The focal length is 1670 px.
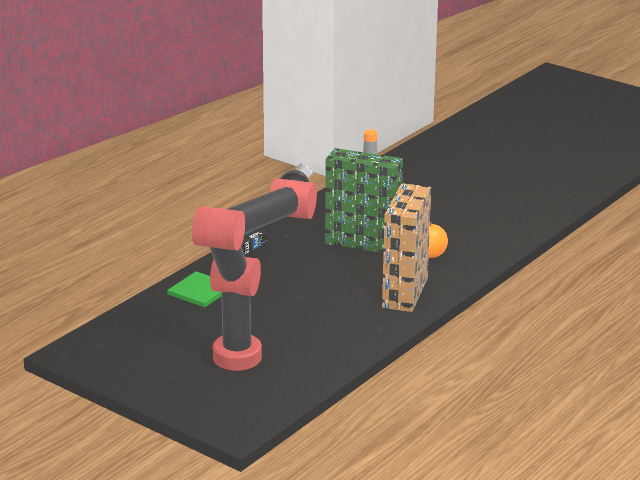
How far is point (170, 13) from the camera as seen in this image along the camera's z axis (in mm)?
6129

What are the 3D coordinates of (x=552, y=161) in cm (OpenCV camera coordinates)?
(57.0, -19.3, 409.6)

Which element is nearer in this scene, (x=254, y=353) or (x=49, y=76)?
(x=254, y=353)

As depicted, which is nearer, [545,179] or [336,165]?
[336,165]

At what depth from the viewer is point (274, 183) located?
10.748 feet

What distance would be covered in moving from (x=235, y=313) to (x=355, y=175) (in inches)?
21.59

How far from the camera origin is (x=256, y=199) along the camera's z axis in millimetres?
3155

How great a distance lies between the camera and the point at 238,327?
321.3 centimetres

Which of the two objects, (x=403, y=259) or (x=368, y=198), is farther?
(x=368, y=198)

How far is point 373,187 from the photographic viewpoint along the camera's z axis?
3604mm

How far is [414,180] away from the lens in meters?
4.00

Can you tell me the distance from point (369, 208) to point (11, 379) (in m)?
1.50

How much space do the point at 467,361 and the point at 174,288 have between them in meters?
1.48

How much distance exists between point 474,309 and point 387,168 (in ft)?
5.07

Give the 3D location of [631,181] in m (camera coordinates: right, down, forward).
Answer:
(0.748, -0.140, 4.007)

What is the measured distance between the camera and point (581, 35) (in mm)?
7090

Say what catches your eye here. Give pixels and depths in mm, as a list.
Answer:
- tile (195, 290): 3500 mm

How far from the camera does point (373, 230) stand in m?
3.65
